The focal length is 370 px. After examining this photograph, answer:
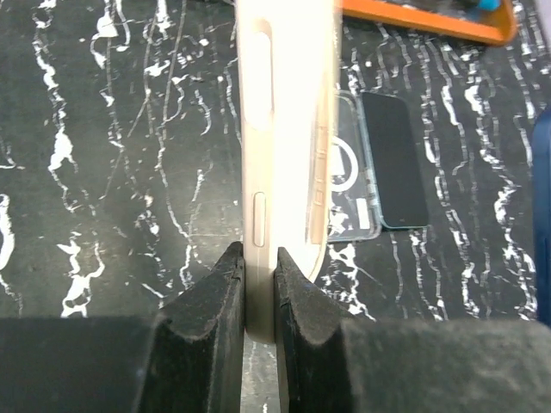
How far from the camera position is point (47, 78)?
262mm

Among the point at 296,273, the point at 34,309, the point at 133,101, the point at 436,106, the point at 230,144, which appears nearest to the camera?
the point at 296,273

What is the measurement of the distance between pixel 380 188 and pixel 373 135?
5.7 cm

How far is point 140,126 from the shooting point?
28.5 cm

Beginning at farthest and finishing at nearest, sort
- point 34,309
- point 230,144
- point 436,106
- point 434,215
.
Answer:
point 436,106
point 434,215
point 230,144
point 34,309

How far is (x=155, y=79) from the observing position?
29.9 centimetres

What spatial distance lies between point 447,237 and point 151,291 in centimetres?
31.5

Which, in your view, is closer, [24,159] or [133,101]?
[24,159]

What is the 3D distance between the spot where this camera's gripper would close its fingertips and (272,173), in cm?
3.8

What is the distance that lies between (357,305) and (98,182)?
23.9 centimetres

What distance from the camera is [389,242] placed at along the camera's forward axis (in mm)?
371

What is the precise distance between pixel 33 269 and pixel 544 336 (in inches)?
10.61

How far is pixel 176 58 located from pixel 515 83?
495mm

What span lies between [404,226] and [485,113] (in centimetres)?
24.1

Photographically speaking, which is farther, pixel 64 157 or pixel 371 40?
pixel 371 40

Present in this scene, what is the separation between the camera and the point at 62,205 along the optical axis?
24.8 cm

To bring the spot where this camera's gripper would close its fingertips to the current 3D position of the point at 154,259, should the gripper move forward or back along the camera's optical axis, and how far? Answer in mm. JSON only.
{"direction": "forward", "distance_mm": 119}

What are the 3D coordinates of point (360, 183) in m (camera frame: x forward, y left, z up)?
(0.369, -0.083, 0.022)

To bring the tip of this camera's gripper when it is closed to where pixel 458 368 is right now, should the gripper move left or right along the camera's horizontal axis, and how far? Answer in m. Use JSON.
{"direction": "right", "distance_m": 0.022}

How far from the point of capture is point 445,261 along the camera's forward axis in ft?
1.312

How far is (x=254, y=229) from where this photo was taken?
0.420 feet

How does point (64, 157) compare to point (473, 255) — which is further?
point (473, 255)

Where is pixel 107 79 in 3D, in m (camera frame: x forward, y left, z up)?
(0.281, 0.129, 0.097)

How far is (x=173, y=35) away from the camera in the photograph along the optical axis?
31.5cm

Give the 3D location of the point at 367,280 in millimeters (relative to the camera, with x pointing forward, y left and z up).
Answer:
(348, -85, -69)

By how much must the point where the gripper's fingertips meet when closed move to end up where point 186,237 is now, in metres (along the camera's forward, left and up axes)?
(0.133, 0.061, -0.004)

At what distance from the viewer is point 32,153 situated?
0.810ft
